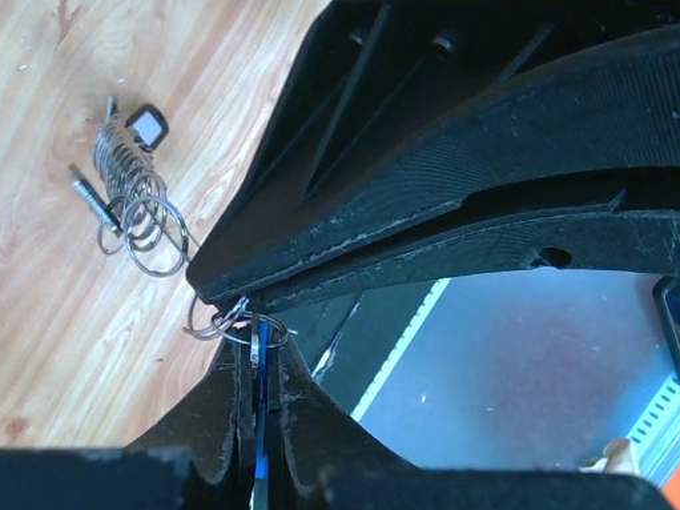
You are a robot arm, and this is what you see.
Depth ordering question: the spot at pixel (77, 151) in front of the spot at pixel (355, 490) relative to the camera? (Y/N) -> N
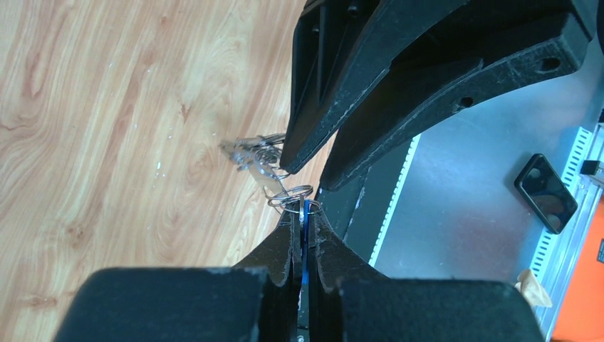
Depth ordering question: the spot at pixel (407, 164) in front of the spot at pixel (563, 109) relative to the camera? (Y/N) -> Y
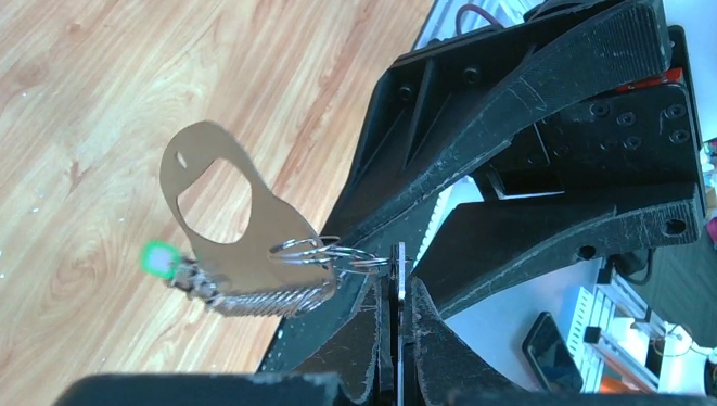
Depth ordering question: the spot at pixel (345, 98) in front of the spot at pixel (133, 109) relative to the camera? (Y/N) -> N
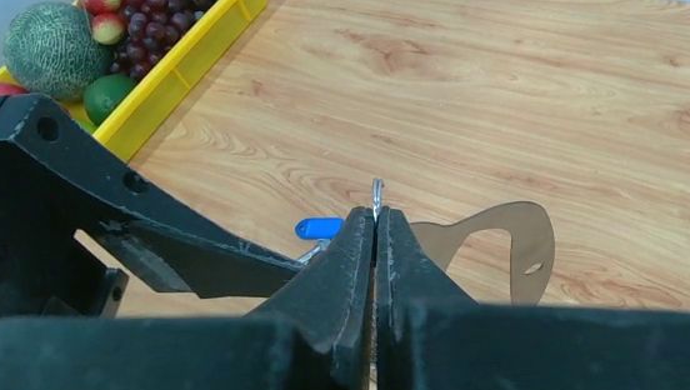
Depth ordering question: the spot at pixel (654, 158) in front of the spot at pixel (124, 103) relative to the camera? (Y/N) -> Y
